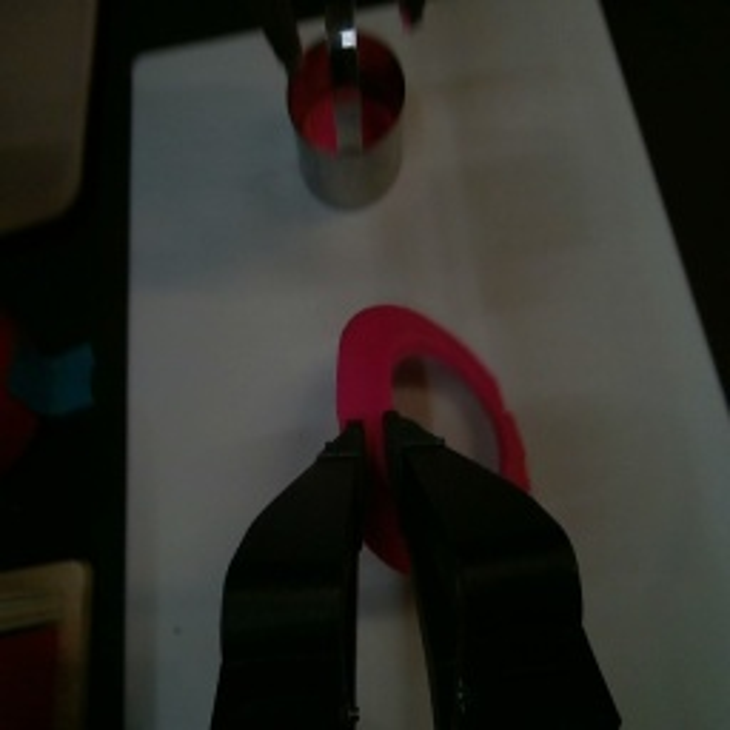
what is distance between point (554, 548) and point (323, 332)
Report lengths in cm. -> 13.4 centimetres.
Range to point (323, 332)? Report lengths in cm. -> 19.3 centimetres.
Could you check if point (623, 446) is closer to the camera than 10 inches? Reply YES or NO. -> YES.
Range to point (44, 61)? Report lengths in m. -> 0.233 metres.
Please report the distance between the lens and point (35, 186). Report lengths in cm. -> 21.8 centimetres.
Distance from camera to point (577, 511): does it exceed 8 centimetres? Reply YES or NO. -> YES.
